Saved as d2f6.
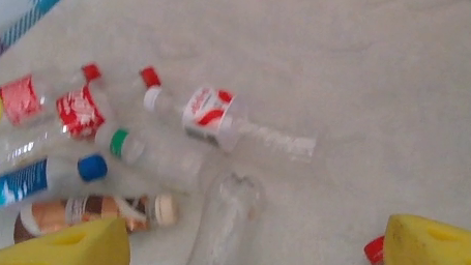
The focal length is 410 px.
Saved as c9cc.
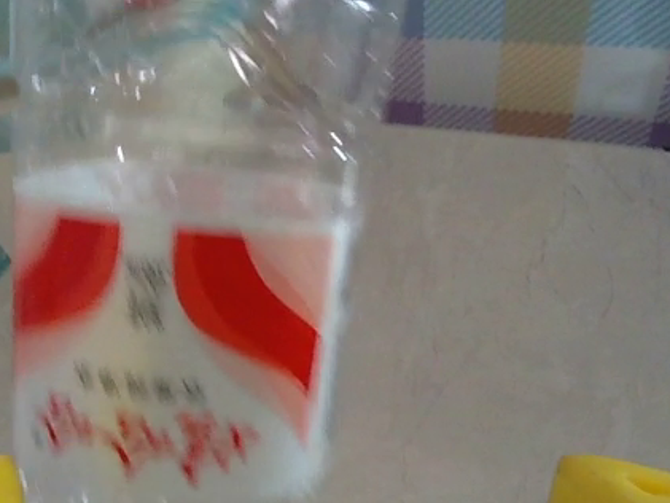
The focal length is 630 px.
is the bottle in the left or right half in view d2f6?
Left.
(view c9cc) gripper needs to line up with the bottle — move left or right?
Left.
